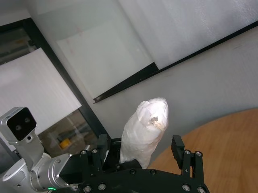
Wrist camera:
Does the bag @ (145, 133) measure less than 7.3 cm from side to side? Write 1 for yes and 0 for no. 1
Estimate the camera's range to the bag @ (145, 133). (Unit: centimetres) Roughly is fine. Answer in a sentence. The camera is 17 cm from the bag @ (145, 133).
